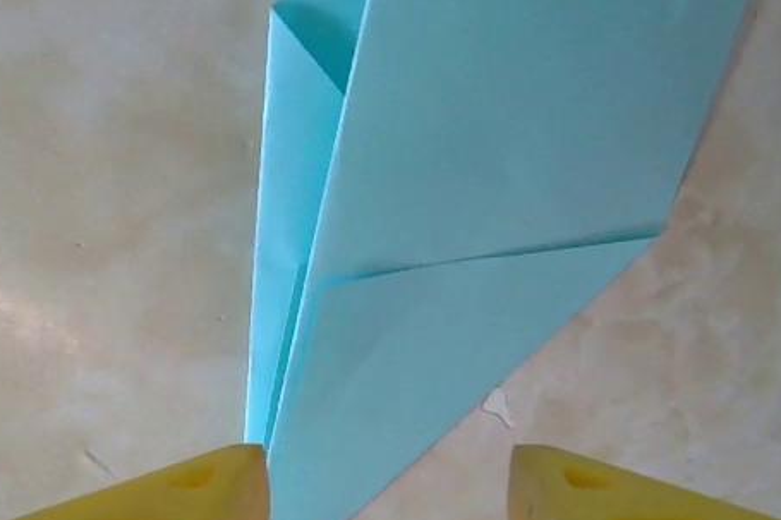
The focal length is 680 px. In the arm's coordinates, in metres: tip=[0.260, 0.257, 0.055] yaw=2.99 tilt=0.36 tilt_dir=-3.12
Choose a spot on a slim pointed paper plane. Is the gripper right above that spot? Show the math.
Slim pointed paper plane: at (507, 148)
Where the gripper would land: (320, 345)
Error right in the image ≈ 0.038 m
Error up in the image ≈ 0.033 m
Image right, in the arm's axes = (cos(yaw), sin(yaw)) = (cos(2.99), sin(2.99)) = (-0.989, 0.151)
Image up, in the arm's axes = (-sin(yaw), cos(yaw)) = (-0.151, -0.989)
Move = error right * image right + error up * image up = 0.038 * (-0.989, 0.151) + 0.033 * (-0.151, -0.989) = (-0.043, -0.027) m
Goal = tip + move = (0.260, 0.257) + (-0.043, -0.027) = (0.217, 0.230) m
Distance to move = sqrt((-0.043)^2 + (-0.027)^2) = 0.051 m
Lined up (within 0.02 m)? 0.051 >= 0.02, so no
